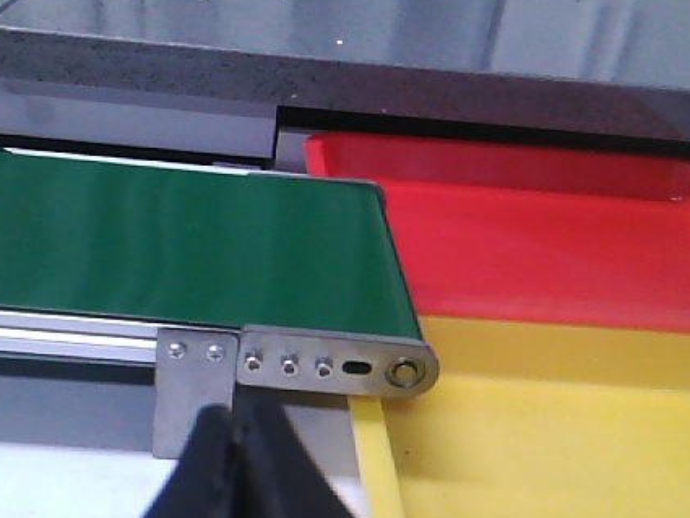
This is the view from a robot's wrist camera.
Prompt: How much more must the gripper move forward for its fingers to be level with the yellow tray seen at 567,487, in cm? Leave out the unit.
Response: 18.8

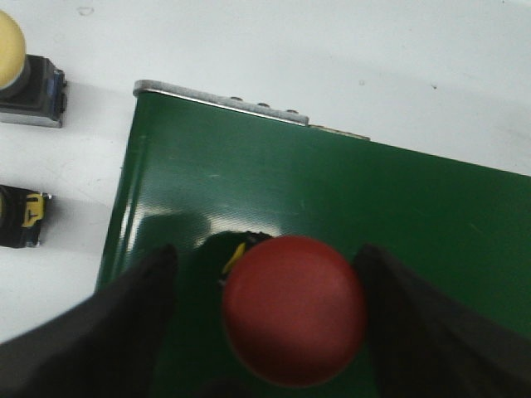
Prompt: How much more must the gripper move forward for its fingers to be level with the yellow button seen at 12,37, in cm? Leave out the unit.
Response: 8.6

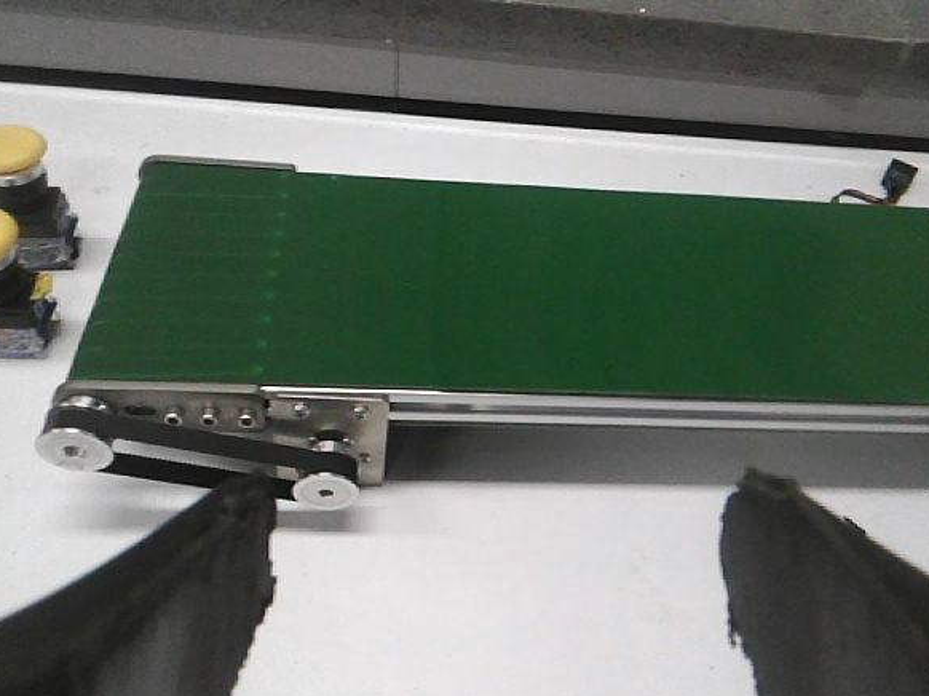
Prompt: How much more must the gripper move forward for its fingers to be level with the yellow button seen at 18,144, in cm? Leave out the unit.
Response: 32.2

